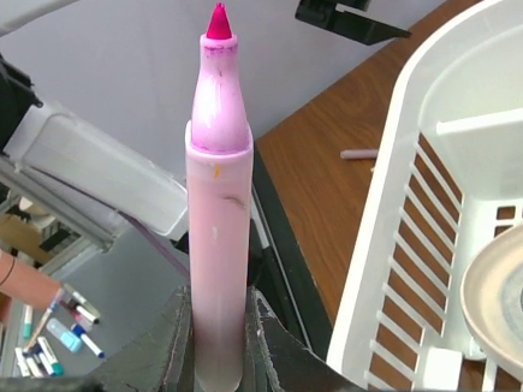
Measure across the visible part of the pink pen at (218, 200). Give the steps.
True size ≈ 1.4 cm
Opposite edges: (188, 200), (250, 200)
Size in pixels = 250 - 188 = 62 px
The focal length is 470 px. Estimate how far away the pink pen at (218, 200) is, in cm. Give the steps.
Depth = focal length * true size / size in pixels = 470 * 1.4 / 62 = 10.6 cm
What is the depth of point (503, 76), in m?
0.411
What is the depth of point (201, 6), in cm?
64.8
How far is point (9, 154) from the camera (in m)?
0.394
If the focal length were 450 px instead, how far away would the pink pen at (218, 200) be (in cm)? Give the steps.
Depth = focal length * true size / size in pixels = 450 * 1.4 / 62 = 10.2 cm
